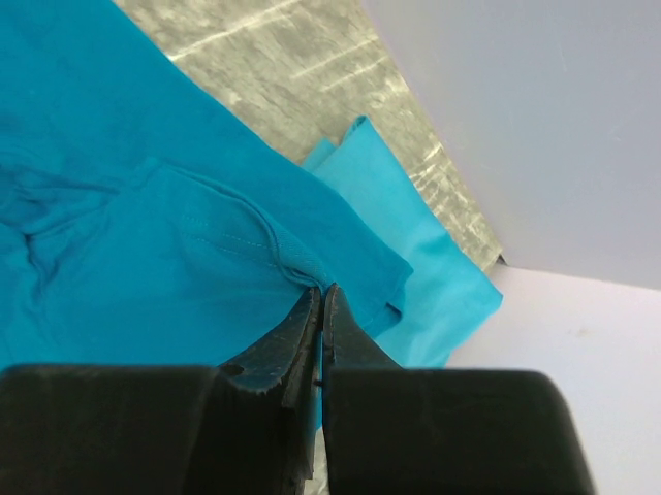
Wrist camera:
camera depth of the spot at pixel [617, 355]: 36.4cm
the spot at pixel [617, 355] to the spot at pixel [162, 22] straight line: 44.1cm
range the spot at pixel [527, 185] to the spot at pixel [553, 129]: 7.0cm
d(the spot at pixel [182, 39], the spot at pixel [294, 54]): 7.7cm
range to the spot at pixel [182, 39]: 23.6cm
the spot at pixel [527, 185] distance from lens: 37.1cm
